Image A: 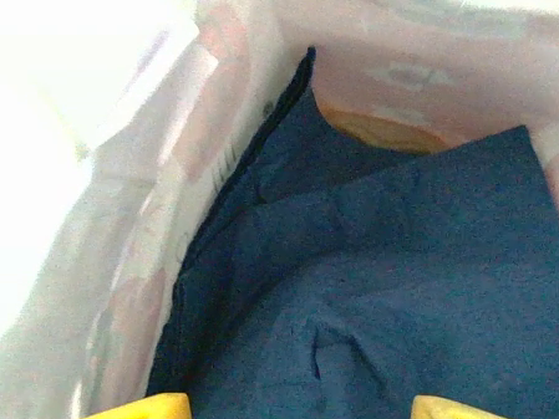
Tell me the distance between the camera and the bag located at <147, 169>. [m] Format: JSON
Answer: {"answer_m": 0.120}
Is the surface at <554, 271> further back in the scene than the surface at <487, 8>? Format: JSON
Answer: {"answer": true}
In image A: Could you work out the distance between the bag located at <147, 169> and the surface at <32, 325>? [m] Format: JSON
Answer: {"answer_m": 0.043}
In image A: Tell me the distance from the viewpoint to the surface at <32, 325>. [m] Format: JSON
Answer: {"answer_m": 0.101}
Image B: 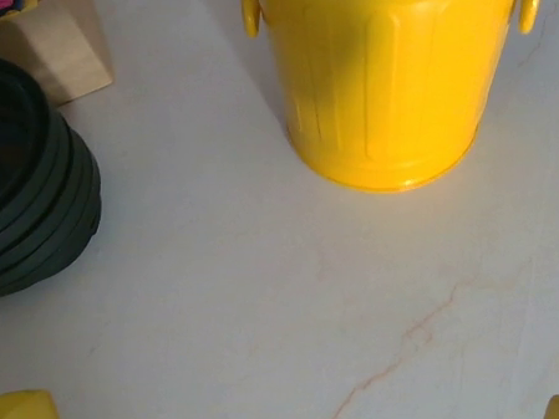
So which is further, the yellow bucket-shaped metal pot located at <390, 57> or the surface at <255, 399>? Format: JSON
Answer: {"answer": "surface at <255, 399>"}
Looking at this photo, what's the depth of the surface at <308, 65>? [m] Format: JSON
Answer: {"answer_m": 0.172}
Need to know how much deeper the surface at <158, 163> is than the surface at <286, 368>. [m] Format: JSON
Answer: {"answer_m": 0.063}
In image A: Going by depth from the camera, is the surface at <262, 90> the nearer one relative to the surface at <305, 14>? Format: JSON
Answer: {"answer": false}
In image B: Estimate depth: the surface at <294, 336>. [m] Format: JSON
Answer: {"answer_m": 0.190}
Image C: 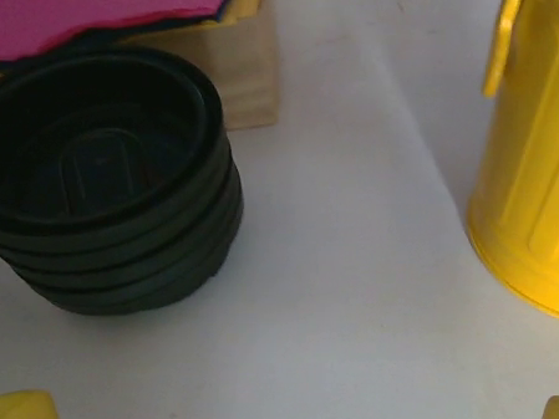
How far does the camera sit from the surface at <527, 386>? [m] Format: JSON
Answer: {"answer_m": 0.148}
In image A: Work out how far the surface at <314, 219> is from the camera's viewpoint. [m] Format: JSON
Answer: {"answer_m": 0.178}
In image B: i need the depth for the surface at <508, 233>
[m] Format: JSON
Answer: {"answer_m": 0.198}
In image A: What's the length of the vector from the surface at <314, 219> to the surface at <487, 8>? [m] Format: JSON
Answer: {"answer_m": 0.088}
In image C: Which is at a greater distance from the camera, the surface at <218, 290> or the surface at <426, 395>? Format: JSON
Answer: {"answer": "surface at <218, 290>"}
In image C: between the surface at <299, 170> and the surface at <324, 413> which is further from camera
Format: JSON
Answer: {"answer": "surface at <299, 170>"}
